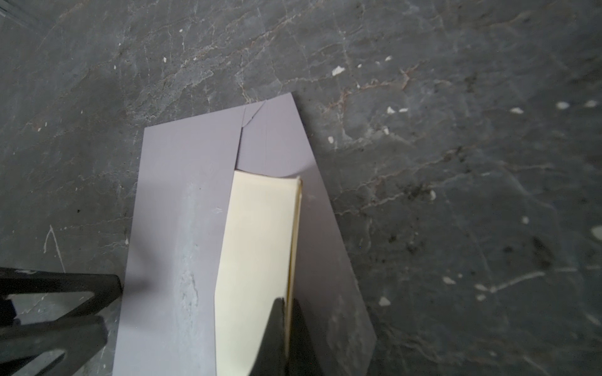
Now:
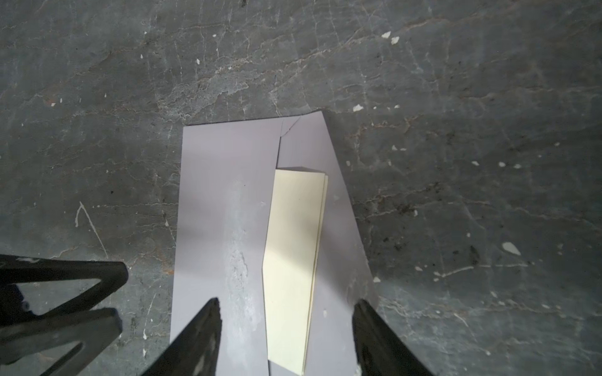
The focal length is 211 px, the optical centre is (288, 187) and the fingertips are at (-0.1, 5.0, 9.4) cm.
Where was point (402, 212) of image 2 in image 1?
[412, 197]
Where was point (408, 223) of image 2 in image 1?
[423, 211]
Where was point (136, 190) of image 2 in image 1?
[100, 206]
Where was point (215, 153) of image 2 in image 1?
[176, 153]
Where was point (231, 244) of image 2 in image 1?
[182, 263]
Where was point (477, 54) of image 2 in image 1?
out of view
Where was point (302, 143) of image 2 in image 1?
[267, 133]
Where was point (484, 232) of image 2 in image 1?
[553, 212]
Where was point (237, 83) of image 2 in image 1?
[202, 73]
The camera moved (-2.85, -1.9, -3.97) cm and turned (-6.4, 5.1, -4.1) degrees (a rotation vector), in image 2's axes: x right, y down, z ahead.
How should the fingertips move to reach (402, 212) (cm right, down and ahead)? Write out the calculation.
Match in image 1: (412, 197)
Lens distortion: small
Without the rotation = (412, 197) rotated by (6.4, -5.1, 4.1) degrees = (388, 181)
Parallax in y = 181 − 212 = -31 px
Pixels from centre = 181 − 187 = -6 px
Depth = (focal length × move down − pixels from centre × move ahead) / parallax = (211 × (-1.9) − (-6) × (-3.97)) / (-31) = (-400.9 − 23.82) / (-31) = -424.72 / (-31) = 13.7 cm
Right of the camera ≈ 7.5 cm
Down from the camera ≈ 1.5 cm
Offset = (right, down, depth) − fingertips = (7.5, 1.5, 13.7) − (-0.1, 5.0, 9.4) = (7.6, -3.5, 4.3) cm
Between the fingers? no
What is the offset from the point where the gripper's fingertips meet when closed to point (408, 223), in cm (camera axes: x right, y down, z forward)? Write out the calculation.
Match in image 1: (423, 211)
Lens distortion: small
Without the rotation = (423, 211) rotated by (6.4, -5.1, 4.1) degrees = (396, 195)
Parallax in y = 195 − 223 = -28 px
Pixels from centre = 195 − 187 = 8 px
Depth = (focal length × move down − pixels from centre × move ahead) / parallax = (211 × (-1.9) − 8 × (-3.97)) / (-28) = (-400.9 − (-31.76)) / (-28) = -369.14 / (-28) = 13.2 cm
Right of the camera ≈ 7.6 cm
Down from the camera ≈ 2.1 cm
Offset = (right, down, depth) − fingertips = (7.6, 2.1, 13.2) − (-0.1, 5.0, 9.4) = (7.7, -2.9, 3.8) cm
Between the fingers? no
